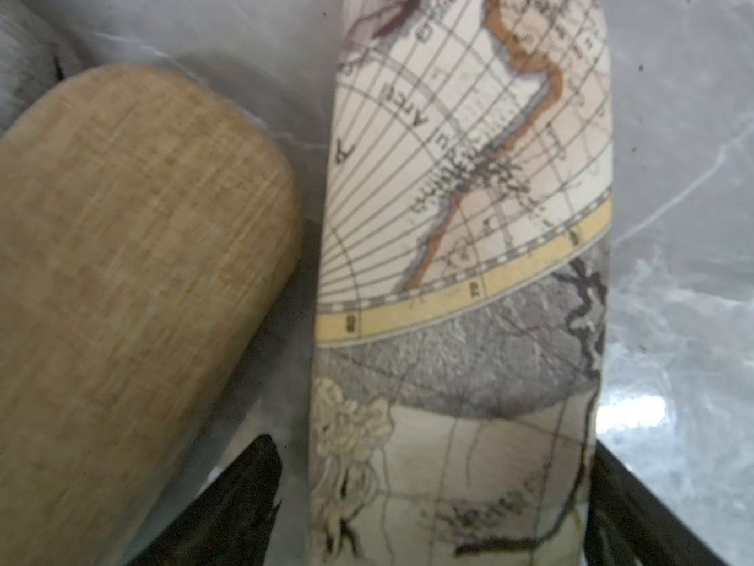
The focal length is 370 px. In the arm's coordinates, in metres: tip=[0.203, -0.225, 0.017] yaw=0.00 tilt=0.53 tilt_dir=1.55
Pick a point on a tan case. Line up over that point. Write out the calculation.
Tan case: at (97, 266)
Spot straight below the gripper: (424, 458)
Offset right in the image ≈ -0.062 m
Offset up in the image ≈ 0.046 m
Image right, in the arm's axes = (cos(yaw), sin(yaw)) = (cos(0.00), sin(0.00)) = (1.000, 0.000)
Image up, in the arm's axes = (-sin(yaw), cos(yaw)) = (0.000, 1.000)
Move = offset right × image right + offset up × image up = -0.062 × (1.000, 0.000) + 0.046 × (0.000, 1.000) = (-0.062, 0.046) m
Target = tip + move = (0.203, -0.225) + (-0.062, 0.046) = (0.141, -0.179) m
Length of the move = √((-0.062)² + 0.046²) = 0.077 m
Already lined up (within 0.02 m)? 0.077 ≥ 0.02, so no
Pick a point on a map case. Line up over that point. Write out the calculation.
Map case: at (464, 181)
Spot straight below the gripper: (424, 458)
Offset right in the image ≈ 0.007 m
Offset up in the image ≈ 0.060 m
Image right, in the arm's axes = (cos(yaw), sin(yaw)) = (cos(0.00), sin(0.00)) = (1.000, 0.000)
Image up, in the arm's axes = (-sin(yaw), cos(yaw)) = (0.000, 1.000)
Move = offset right × image right + offset up × image up = 0.007 × (1.000, 0.000) + 0.060 × (0.000, 1.000) = (0.007, 0.060) m
Target = tip + move = (0.203, -0.225) + (0.007, 0.060) = (0.210, -0.165) m
Length of the move = √(0.007² + 0.060²) = 0.060 m
Already lined up (within 0.02 m)? 0.060 ≥ 0.02, so no
